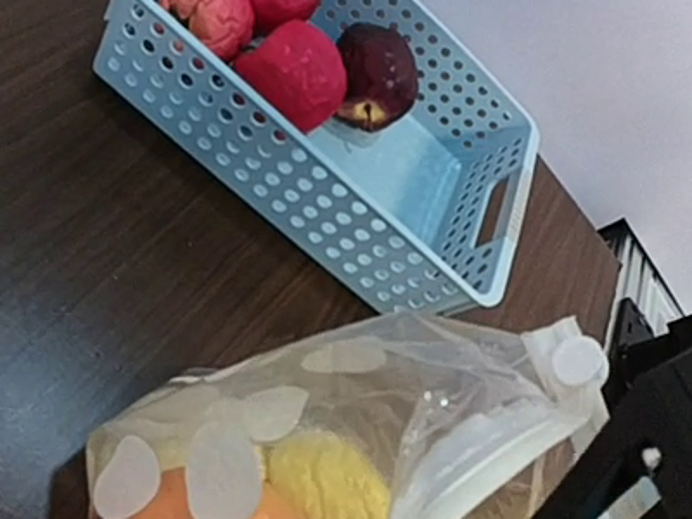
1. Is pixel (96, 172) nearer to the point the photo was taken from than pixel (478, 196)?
yes
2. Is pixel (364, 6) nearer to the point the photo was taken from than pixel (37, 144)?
no
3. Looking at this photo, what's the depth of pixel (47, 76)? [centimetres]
31.0
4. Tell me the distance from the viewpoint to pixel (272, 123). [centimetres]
30.2
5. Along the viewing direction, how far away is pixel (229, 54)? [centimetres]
34.5
